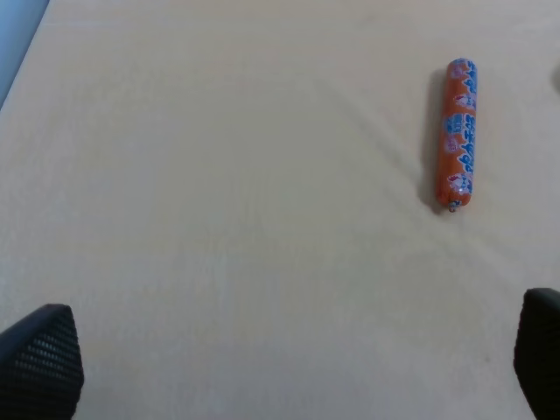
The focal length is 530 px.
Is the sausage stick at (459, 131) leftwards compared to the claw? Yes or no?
No.

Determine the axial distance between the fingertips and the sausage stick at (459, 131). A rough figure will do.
About 33 centimetres.

